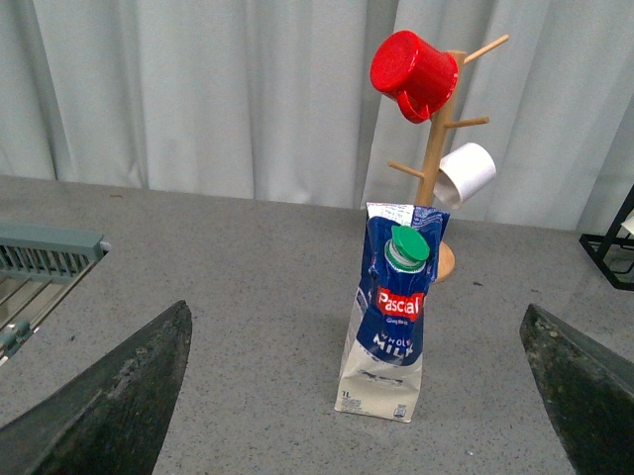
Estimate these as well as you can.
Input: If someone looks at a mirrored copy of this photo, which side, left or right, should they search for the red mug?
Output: left
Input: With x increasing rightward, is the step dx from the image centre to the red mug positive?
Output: yes
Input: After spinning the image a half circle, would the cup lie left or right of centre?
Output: left
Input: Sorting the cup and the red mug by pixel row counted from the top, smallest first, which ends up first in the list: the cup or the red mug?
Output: the red mug
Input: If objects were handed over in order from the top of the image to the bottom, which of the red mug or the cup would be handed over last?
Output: the cup
